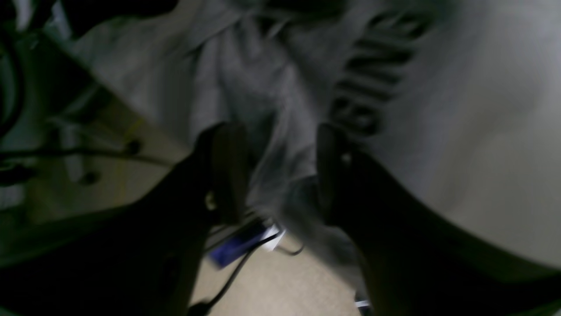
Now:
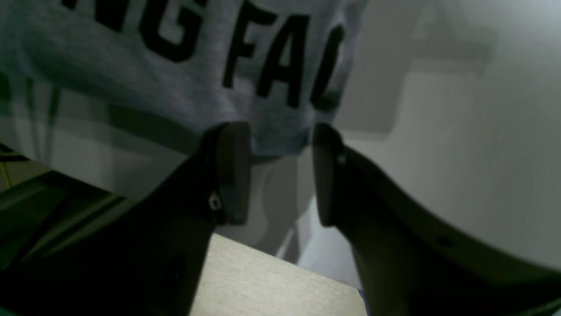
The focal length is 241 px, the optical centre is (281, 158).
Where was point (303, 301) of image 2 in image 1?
out of view
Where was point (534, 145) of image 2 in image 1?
out of view
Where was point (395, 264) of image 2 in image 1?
on the gripper
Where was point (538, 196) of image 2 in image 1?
out of view
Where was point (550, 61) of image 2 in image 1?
out of view
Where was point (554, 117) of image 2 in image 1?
out of view
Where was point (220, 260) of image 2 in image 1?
[258, 302]
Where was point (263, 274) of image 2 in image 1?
out of view
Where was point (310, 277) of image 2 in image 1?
out of view
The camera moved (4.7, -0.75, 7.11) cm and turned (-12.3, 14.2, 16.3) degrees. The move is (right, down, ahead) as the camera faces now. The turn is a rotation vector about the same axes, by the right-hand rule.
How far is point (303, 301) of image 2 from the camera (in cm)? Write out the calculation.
Match in image 1: out of view, so can't triangulate
Estimated depth ~ 108.6 cm
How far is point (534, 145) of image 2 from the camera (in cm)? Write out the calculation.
Match in image 1: out of view, so can't triangulate
Estimated depth ~ 12.8 cm
